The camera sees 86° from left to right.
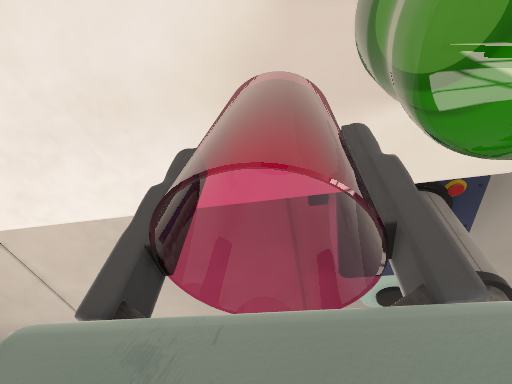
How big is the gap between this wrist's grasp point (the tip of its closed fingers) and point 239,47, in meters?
0.228

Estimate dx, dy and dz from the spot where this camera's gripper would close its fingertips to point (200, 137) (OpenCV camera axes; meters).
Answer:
(-0.084, -0.054, 0.250)

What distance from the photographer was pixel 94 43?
0.317m

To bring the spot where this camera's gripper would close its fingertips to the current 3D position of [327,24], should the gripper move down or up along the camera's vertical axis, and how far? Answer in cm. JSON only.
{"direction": "up", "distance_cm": 15.5}

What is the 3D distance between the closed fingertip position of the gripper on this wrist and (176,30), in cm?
24.9

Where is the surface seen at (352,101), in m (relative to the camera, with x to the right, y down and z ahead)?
(0.119, -0.112, 0.340)

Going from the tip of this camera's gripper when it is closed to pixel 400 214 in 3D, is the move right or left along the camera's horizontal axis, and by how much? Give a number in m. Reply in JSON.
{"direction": "right", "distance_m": 0.031}

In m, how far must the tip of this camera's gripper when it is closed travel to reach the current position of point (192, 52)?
0.243

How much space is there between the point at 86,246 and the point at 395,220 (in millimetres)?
1404

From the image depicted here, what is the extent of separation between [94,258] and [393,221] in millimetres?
1454

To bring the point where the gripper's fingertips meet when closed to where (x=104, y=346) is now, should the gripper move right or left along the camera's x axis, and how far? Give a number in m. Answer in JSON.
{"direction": "left", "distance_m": 0.030}

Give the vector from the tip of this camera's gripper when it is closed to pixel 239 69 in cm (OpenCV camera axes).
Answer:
(-2.6, -12.2, 19.2)

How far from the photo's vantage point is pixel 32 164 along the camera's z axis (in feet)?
1.406

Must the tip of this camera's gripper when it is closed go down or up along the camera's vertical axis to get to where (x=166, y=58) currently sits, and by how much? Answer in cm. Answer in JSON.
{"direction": "up", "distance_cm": 13.4}

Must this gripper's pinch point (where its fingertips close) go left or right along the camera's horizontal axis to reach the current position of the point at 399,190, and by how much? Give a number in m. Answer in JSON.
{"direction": "right", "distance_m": 0.035}

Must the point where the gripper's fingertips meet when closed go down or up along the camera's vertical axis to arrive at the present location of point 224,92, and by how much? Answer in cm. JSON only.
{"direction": "up", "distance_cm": 10.1}

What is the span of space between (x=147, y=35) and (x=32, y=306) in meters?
1.909

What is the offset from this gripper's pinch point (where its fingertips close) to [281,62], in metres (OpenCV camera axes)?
(0.023, -0.127, 0.185)

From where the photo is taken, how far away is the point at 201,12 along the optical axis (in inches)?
11.49

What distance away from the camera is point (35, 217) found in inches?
19.79
